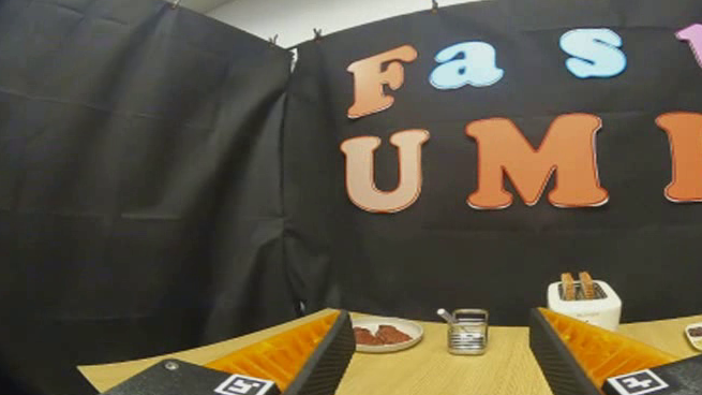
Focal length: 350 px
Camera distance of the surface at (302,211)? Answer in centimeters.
107.9
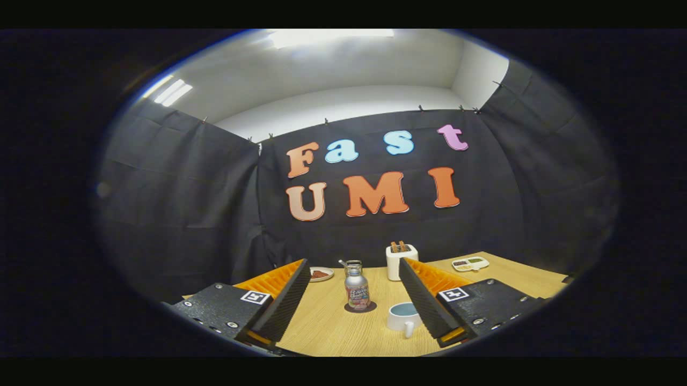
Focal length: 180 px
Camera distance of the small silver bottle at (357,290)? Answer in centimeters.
40.9
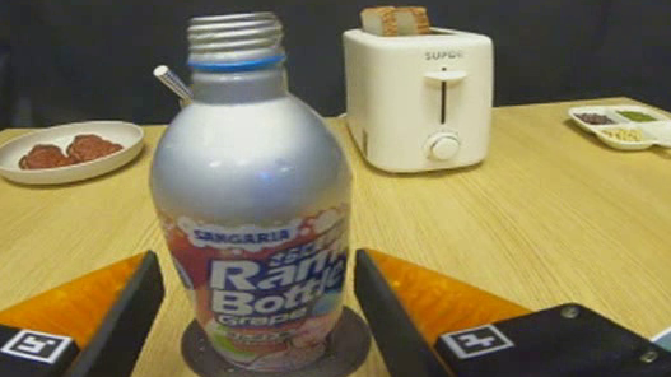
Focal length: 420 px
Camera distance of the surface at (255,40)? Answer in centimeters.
10.6
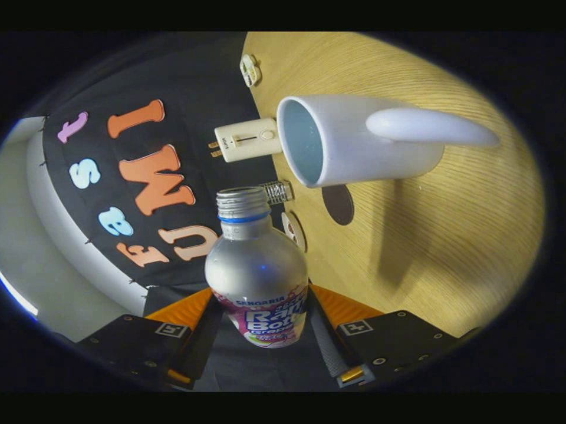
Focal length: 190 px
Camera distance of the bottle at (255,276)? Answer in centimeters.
9.3
